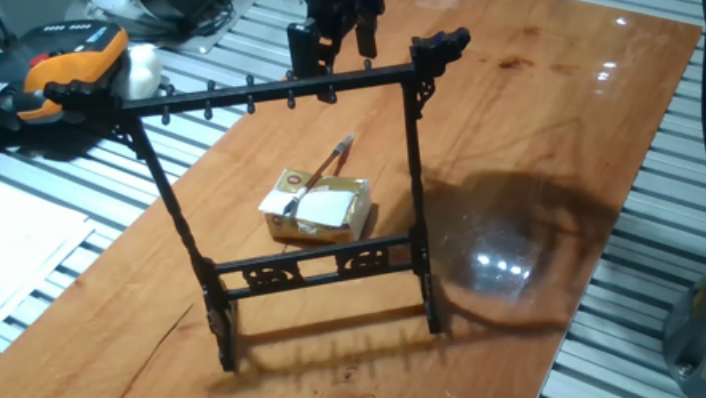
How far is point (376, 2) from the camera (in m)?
0.821
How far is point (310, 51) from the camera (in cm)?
73.3
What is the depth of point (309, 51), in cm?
73.3
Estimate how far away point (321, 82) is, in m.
0.779
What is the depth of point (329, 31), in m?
0.754
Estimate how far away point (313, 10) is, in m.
0.736
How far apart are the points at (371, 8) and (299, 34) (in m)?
0.137
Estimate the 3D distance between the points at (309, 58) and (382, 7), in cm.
14.0
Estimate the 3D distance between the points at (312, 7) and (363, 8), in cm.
7.2
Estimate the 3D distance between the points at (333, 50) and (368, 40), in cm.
9.3
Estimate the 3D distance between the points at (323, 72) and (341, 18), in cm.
5.8
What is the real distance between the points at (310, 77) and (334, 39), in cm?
4.7
